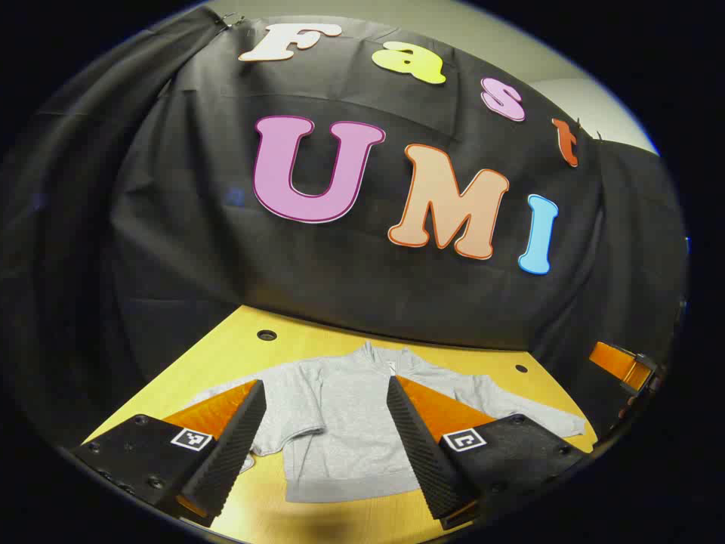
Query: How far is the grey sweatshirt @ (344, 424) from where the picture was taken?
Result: About 32.9 centimeters.
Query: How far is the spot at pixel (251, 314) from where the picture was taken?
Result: About 62.8 centimeters.
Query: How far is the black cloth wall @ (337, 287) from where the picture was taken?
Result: About 63.6 centimeters.
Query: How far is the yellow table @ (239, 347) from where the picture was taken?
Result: About 47.6 centimeters.
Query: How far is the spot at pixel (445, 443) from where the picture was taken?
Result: About 6.4 centimeters.
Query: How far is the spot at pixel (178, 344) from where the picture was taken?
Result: About 57.2 centimeters.
